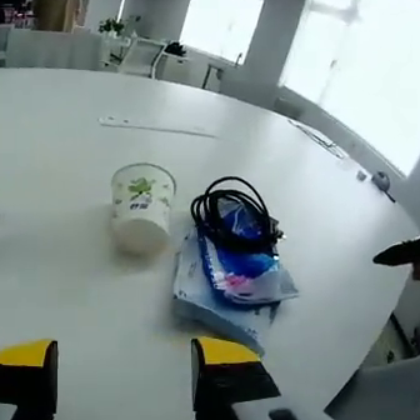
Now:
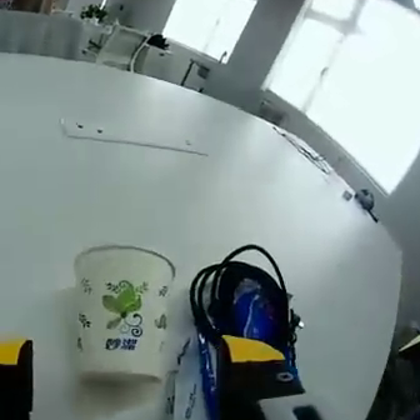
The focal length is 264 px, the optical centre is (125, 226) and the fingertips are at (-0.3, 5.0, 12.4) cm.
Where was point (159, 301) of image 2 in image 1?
[163, 190]
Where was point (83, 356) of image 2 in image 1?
[116, 220]
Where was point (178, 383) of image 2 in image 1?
[181, 259]
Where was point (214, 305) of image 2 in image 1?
[208, 216]
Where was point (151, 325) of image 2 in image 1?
[158, 199]
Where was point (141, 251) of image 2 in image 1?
[153, 167]
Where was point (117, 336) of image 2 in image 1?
[136, 202]
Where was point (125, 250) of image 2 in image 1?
[143, 165]
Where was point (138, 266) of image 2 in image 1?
[150, 173]
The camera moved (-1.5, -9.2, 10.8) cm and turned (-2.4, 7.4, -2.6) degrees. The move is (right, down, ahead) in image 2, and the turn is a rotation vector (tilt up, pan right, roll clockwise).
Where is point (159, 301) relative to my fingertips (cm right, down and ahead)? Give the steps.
Match in image 1: (163, 190)
Lens distortion: small
With the camera's turn undone = (163, 190) rotated by (2.4, -7.4, 2.6) degrees = (131, 180)
Disparity in y = 180 - 301 = -121 px
Pixels from centre = 180 - 226 = -46 px
Depth = (focal length * move down - pixels from centre * move ahead) / disparity = (264 * (-9.2) - (-46) * 10.8) / (-121) = (-2428.8 - (-496.8)) / (-121) = -1932 / (-121) = 16.0 cm
Right of the camera ≈ 2.1 cm
Down from the camera ≈ 4.7 cm
From the fingertips = (right, down, depth) - fingertips = (2.1, 4.7, 16.0) - (-0.3, 5.0, 12.4) = (2.4, -0.3, 3.6) cm
Is that point where the fingertips would close? no
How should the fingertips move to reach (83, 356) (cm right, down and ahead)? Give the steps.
Match in image 1: (116, 220)
Lens distortion: too large to triangulate
Depth by eye ≈ 13.4 cm
Right of the camera ≈ -2.4 cm
Down from the camera ≈ 7.3 cm
From the fingertips = (right, down, depth) - fingertips = (-2.4, 7.3, 13.4) - (-0.3, 5.0, 12.4) = (-2.1, 2.3, 1.0) cm
Is that point where the fingertips would close? no
